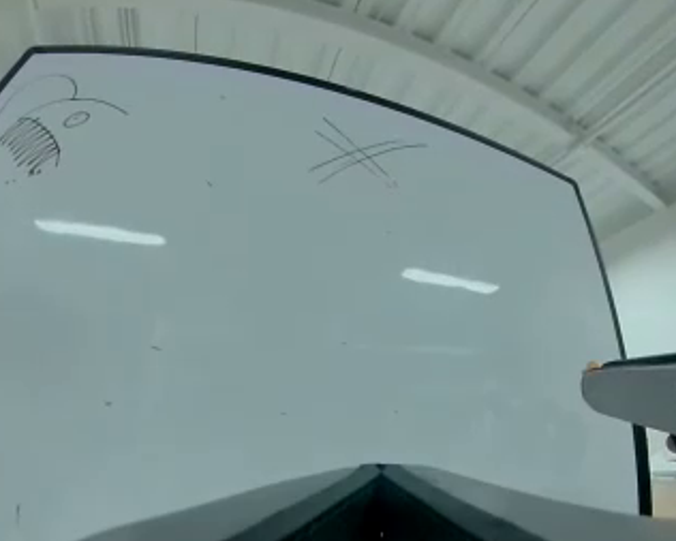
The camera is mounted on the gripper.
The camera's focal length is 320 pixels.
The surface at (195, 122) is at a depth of 44.2 centimeters.
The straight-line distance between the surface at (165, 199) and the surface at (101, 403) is 23.8 centimeters.
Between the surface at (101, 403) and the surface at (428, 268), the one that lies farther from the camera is the surface at (428, 268).
